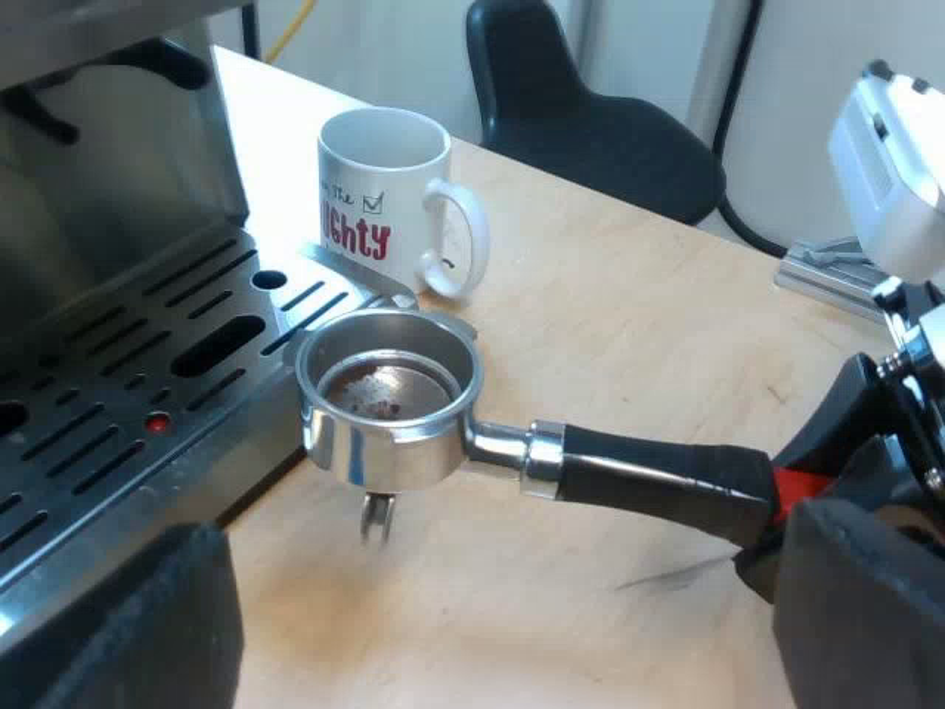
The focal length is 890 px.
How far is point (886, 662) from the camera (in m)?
0.09
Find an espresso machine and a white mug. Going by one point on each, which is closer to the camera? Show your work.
Espresso machine: at (152, 316), depth ~ 45.1 cm
White mug: at (386, 185), depth ~ 51.8 cm
Depths: 45.1 < 51.8
Closer: espresso machine
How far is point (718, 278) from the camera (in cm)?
63.4
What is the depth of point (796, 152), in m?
1.40
